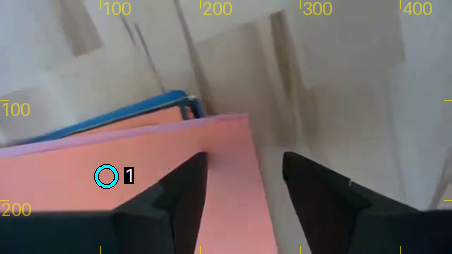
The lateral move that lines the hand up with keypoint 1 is 0.075 m left.
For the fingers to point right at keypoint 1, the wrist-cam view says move down.
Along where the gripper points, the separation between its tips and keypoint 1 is 0.011 m.
